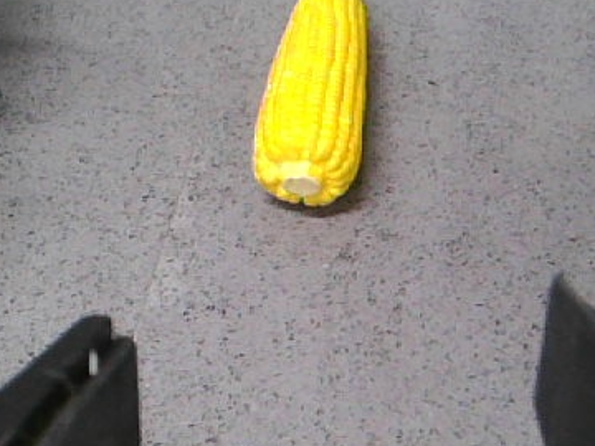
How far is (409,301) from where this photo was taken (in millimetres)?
354

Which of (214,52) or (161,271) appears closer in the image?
(161,271)

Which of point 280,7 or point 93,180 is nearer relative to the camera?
point 93,180

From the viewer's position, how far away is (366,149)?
0.418m

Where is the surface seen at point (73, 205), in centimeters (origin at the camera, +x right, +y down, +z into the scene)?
(-10.8, -0.9, 39.9)

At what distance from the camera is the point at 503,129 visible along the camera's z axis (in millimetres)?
424

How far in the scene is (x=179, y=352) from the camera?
0.342m

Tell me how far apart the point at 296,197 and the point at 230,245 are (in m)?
0.038

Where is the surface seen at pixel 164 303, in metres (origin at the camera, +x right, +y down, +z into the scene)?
(-0.057, 0.034, 0.358)

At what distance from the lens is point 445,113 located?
43.4 cm

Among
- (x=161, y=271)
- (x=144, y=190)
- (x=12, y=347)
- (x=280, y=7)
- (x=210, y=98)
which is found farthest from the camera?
(x=280, y=7)

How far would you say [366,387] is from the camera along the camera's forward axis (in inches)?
12.91

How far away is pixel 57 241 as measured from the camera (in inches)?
15.12

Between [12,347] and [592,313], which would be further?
[12,347]

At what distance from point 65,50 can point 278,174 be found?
191 mm

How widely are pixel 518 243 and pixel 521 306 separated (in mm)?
35

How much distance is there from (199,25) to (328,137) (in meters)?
0.173

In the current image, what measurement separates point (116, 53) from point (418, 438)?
289mm

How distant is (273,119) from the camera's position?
0.376m

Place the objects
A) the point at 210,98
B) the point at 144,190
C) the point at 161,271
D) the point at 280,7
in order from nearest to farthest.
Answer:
the point at 161,271 → the point at 144,190 → the point at 210,98 → the point at 280,7

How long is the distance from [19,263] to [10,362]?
0.171 ft

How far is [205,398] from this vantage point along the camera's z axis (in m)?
0.328

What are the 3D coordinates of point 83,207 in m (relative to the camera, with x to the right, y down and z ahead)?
(-0.103, -0.008, 0.398)
